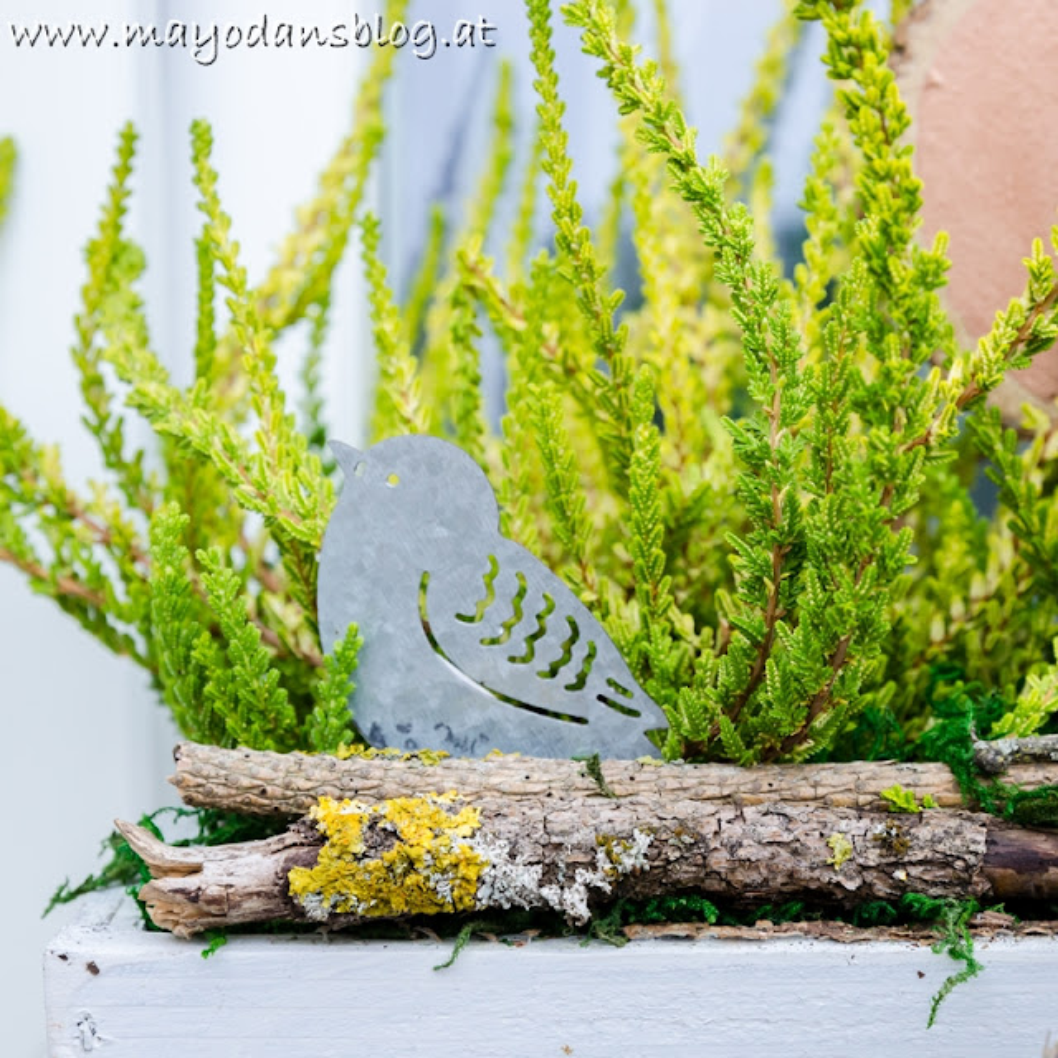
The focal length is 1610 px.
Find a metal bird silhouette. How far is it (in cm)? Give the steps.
Pixel: (465, 620)
Edge pixels: (333, 442), (614, 756)
Span in pixels = √((614 - 333)² + (756 - 442)²) = 421 px
Physical span ≈ 7.9 cm
Depth = focal length · physical span / span in pixels = 1610 · 7.9 / 421 = 30.2 cm
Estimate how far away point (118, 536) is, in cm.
34.8
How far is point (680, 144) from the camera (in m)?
0.27
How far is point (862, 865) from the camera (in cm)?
27.6
